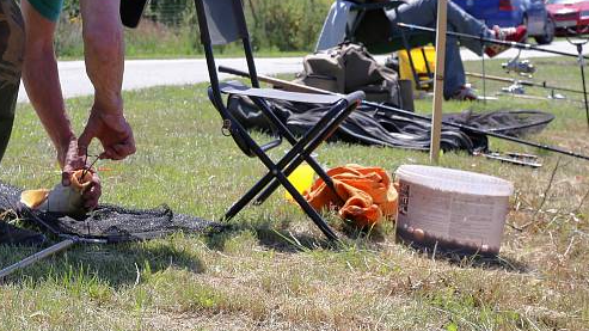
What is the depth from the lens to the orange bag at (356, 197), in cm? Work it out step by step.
Opposite edges: (305, 197), (397, 197)
True span across the view ≈ 37.0 cm
Span in the image = 397 - 305 = 92 px
Focal length ≈ 1040 px
Depth = focal length * true span / span in the image = 1040 * 37.0 / 92 = 418.3 cm
